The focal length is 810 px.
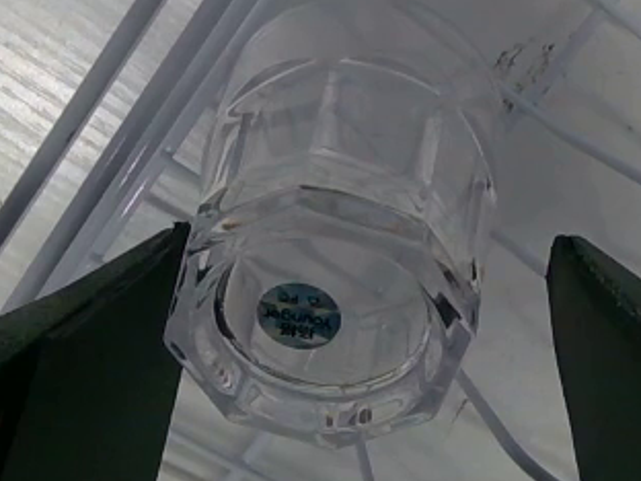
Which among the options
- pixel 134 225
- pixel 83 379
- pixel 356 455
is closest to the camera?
pixel 83 379

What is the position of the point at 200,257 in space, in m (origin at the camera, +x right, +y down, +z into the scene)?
(-0.019, 0.003, 0.132)

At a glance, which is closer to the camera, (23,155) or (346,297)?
(346,297)

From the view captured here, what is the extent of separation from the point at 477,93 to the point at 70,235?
0.370 feet

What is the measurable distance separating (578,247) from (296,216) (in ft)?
0.156

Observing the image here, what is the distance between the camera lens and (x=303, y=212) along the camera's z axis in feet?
0.428

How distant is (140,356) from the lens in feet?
0.412

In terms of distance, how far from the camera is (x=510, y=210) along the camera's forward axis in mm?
219

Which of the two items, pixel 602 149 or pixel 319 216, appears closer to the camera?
pixel 319 216

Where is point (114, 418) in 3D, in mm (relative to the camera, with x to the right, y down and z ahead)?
(-28, 24, 115)

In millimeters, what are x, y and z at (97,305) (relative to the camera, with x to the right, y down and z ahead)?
(-29, 8, 110)

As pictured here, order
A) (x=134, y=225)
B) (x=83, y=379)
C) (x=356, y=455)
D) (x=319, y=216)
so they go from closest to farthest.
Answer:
(x=83, y=379), (x=319, y=216), (x=134, y=225), (x=356, y=455)

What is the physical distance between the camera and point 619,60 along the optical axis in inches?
7.92

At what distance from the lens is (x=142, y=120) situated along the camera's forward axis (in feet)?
0.676

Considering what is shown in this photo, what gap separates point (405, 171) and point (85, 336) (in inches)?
2.38

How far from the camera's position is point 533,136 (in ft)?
0.688

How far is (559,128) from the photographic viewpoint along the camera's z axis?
20.9 centimetres

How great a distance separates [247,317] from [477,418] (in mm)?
136

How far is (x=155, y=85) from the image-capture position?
0.663 feet

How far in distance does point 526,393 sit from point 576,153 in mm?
78

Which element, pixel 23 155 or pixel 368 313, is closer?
pixel 368 313

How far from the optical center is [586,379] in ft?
0.401

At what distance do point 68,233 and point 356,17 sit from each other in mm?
94
